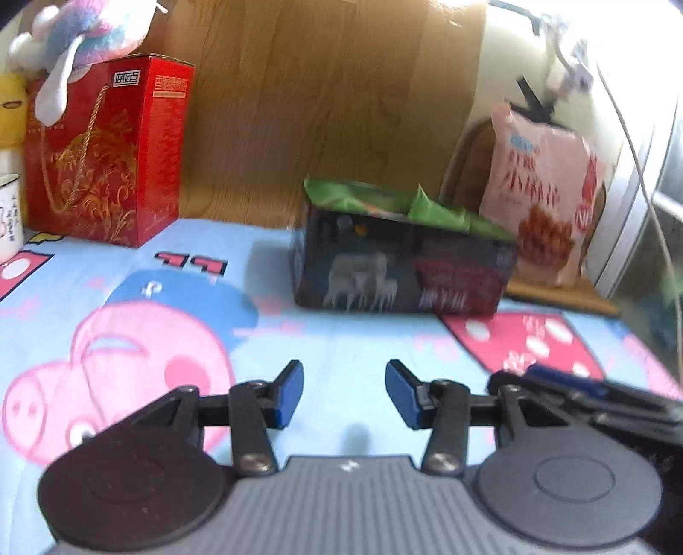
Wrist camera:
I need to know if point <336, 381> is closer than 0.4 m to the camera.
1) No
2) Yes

2

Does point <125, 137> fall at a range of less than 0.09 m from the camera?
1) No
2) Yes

1

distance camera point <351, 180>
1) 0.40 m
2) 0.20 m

1

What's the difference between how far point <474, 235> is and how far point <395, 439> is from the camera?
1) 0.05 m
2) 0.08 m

2

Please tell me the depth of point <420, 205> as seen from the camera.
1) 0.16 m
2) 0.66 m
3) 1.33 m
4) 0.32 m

4

